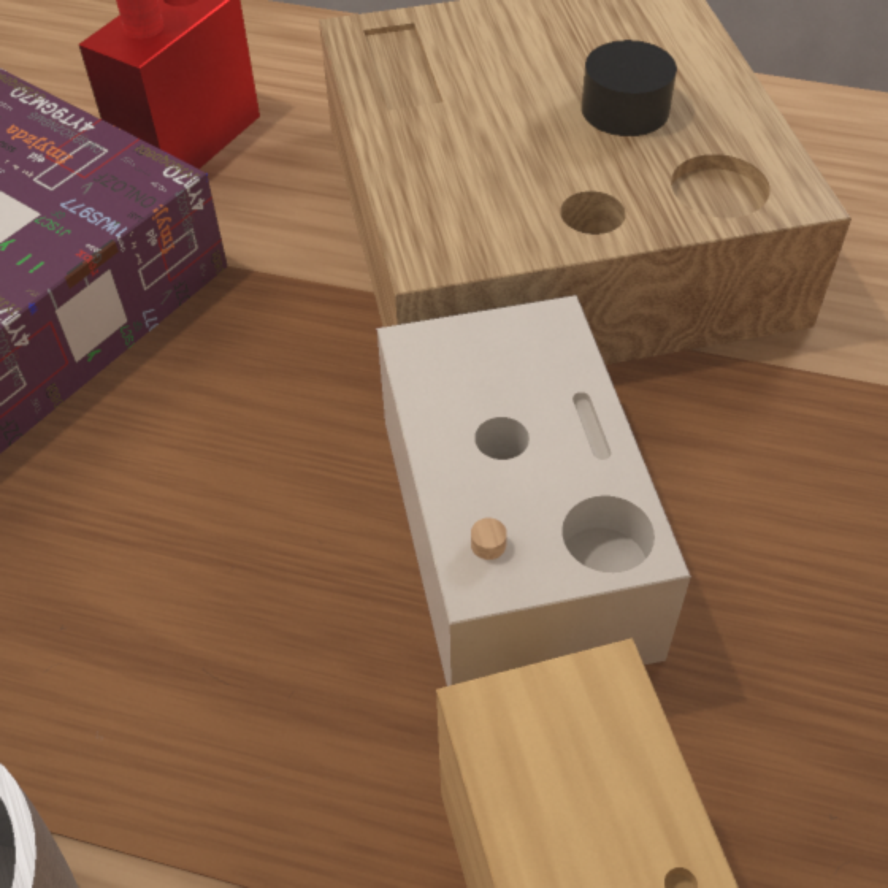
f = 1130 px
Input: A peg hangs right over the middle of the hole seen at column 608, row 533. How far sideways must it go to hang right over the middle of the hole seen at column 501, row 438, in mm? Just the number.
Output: 49
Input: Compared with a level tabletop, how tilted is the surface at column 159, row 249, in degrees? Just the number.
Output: 90
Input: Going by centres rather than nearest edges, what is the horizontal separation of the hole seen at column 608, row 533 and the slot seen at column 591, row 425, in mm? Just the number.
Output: 43
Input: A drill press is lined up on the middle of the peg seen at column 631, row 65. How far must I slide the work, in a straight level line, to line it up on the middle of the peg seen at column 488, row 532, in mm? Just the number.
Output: 221
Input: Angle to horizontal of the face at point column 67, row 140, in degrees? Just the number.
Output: 0
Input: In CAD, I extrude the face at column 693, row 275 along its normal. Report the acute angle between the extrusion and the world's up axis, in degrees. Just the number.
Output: 90
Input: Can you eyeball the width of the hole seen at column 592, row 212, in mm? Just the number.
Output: 25
